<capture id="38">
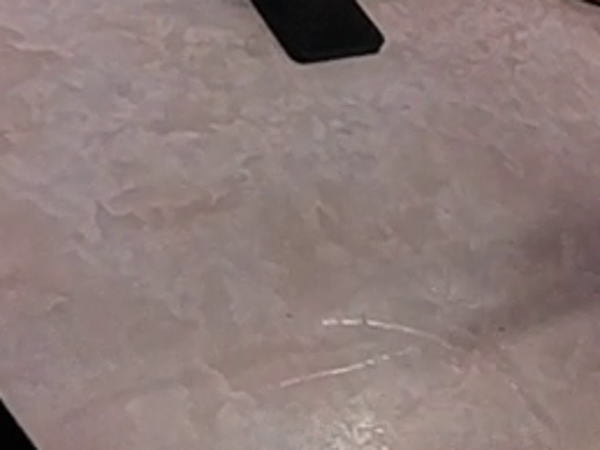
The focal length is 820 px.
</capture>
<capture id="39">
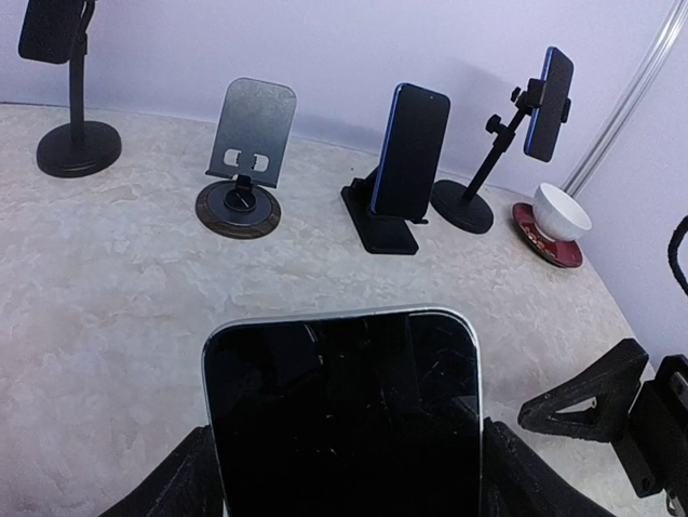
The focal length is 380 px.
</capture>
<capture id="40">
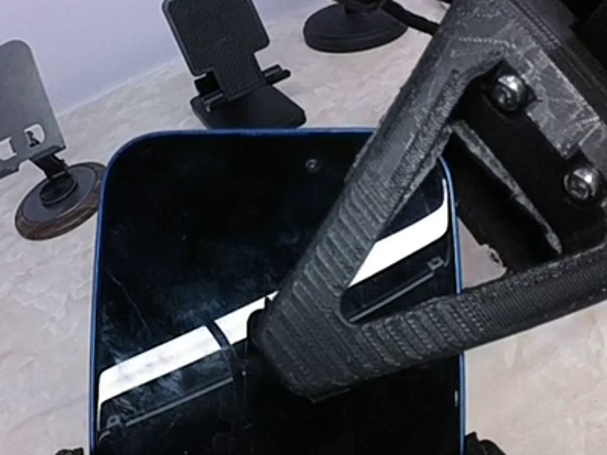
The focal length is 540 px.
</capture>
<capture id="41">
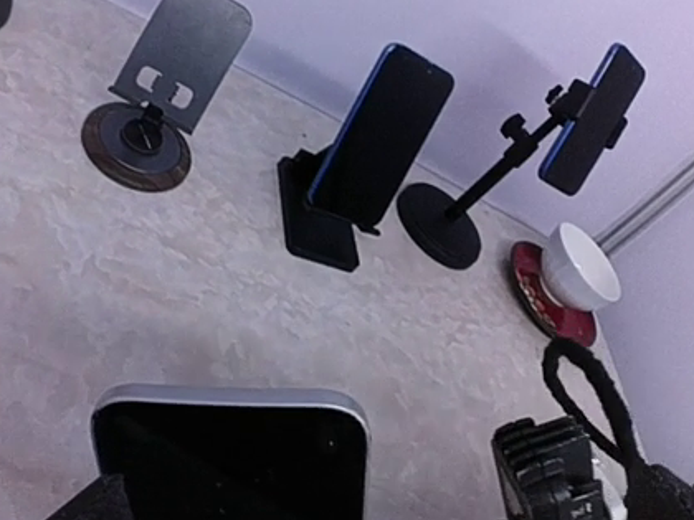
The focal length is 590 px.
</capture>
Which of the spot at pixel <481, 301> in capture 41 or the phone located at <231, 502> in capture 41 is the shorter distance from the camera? phone located at <231, 502> in capture 41
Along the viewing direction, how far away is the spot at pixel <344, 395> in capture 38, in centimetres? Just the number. 34.8
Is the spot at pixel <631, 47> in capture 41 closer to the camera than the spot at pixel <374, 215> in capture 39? Nope
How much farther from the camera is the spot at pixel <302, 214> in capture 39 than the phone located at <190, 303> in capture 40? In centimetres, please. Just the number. 33.8
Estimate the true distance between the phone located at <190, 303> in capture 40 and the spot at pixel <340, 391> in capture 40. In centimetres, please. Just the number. 3.2
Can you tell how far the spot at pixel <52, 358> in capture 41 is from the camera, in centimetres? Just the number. 30.0
